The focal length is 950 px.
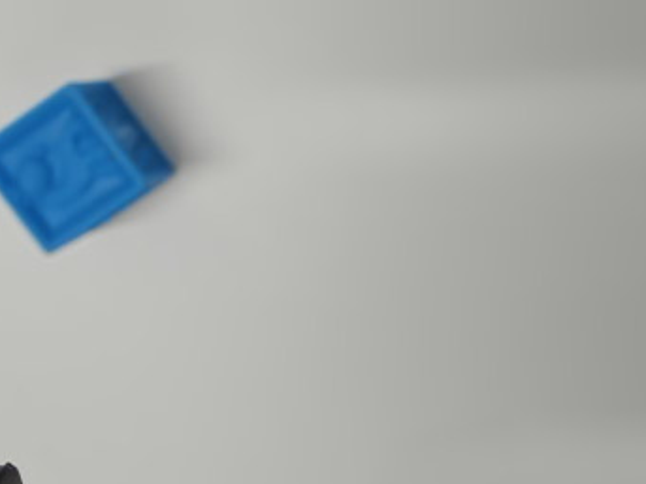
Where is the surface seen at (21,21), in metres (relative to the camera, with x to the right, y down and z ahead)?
(-0.139, -0.103, 0.464)

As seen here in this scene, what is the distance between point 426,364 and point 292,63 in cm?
16.0

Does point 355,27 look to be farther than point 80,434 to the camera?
No

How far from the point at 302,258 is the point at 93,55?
0.447 ft

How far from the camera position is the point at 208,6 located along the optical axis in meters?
0.454

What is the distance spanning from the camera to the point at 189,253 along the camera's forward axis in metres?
0.473

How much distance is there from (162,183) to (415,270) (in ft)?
0.420

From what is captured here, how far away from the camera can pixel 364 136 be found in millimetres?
456

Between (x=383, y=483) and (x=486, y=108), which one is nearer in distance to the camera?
(x=486, y=108)

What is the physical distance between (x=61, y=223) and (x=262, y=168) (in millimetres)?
94

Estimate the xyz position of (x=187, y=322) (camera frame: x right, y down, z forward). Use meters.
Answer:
(-0.066, 0.040, 0.479)

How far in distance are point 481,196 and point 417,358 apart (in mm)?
87

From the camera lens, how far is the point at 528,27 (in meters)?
0.440

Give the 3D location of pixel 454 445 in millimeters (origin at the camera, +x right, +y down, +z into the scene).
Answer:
(66, 103, 476)

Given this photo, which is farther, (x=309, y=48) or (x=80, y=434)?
(x=80, y=434)

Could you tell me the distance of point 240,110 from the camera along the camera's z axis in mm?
460

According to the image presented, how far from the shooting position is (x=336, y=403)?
1.569 feet

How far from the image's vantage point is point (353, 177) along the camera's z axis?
46.0 centimetres

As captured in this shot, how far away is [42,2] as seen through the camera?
462 mm

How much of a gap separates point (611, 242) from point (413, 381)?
119 millimetres

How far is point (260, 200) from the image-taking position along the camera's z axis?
0.466 metres
